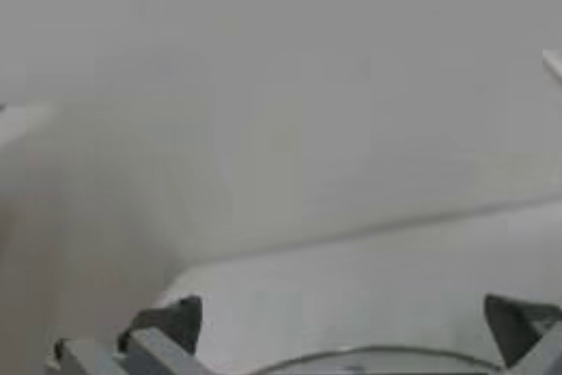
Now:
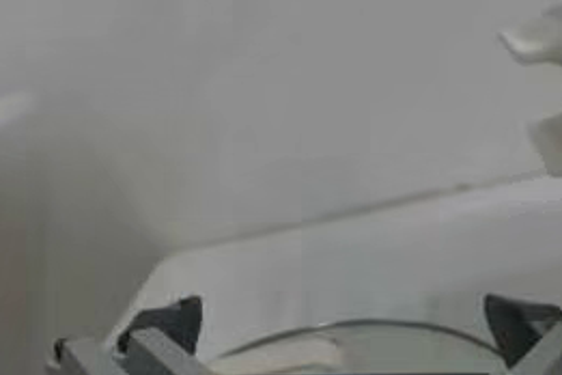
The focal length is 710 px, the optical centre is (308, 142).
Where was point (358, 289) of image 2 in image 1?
[382, 313]
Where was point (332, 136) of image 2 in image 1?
[357, 153]
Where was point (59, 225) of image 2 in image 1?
[77, 234]
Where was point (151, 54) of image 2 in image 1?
[175, 65]
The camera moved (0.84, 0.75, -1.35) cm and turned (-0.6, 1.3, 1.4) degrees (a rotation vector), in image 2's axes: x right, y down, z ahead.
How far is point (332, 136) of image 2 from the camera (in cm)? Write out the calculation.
Match in image 1: (357, 153)
Lens distortion: small
Corrected for the turn = (357, 153) rotated by (0.6, -1.3, -1.4) degrees = (341, 145)
Parallax in x = 341 - 332 = 9 px, too small to triangulate
Estimated depth ≈ 72.3 cm
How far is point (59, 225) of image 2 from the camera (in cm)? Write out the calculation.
Match in image 1: (77, 234)
Lens distortion: small
Corrected for the turn = (77, 234) rotated by (0.6, -1.3, -1.4) degrees = (62, 233)
Parallax in y = 233 - 225 = 8 px, too small to triangulate
Estimated depth ≈ 78.0 cm
